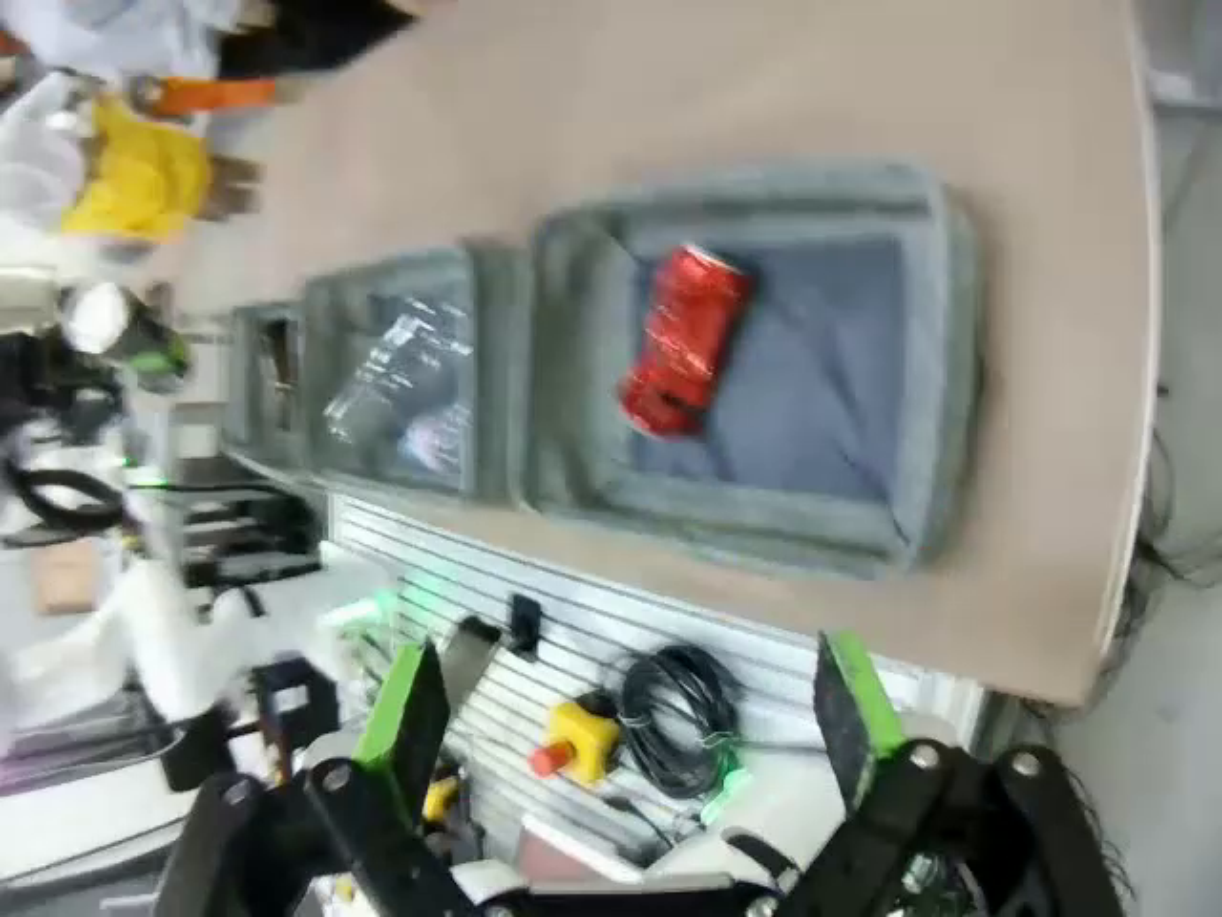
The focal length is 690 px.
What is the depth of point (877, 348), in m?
0.387
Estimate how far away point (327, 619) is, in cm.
101.7
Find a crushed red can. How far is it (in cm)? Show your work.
Location: (701, 291)
Edge pixels: (650, 432), (713, 256)
Size in pixels = √((713 - 650)² + (432 - 256)²) = 187 px
Actual size ≈ 12.1 cm
Distance = focal length · actual size / size in pixels = 690 · 12.1 / 187 = 44.6 cm
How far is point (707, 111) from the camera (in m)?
0.458
